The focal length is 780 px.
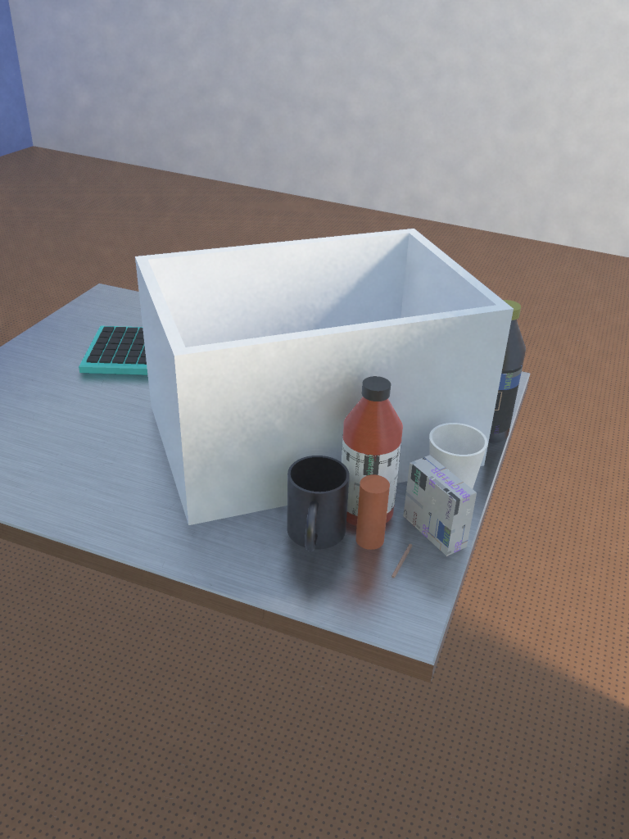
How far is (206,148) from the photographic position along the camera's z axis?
4.110 metres

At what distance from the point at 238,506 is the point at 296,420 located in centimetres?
12.6

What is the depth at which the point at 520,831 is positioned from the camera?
129.5 cm

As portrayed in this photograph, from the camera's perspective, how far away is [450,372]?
2.911 feet

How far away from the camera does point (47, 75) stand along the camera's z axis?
4338 millimetres

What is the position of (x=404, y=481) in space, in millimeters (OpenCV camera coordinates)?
(111, 76, 958)

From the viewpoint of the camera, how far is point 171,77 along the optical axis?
13.104 ft

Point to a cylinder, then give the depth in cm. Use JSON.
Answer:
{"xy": [372, 511], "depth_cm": 82.7}

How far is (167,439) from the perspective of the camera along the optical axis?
0.949 meters

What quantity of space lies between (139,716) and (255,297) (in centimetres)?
87.0

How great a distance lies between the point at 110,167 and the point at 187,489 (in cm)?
389.5

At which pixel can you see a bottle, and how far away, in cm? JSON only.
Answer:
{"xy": [372, 442], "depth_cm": 82.0}

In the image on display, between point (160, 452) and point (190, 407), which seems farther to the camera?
point (160, 452)

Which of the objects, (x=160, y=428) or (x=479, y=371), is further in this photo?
(x=160, y=428)

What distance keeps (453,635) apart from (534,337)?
4.740ft

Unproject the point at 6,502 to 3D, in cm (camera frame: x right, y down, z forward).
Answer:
(-35.9, 9.7, 90.5)

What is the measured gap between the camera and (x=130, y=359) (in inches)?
45.51

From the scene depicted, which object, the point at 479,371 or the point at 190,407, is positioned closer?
the point at 190,407

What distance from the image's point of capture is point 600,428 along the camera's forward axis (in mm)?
2300
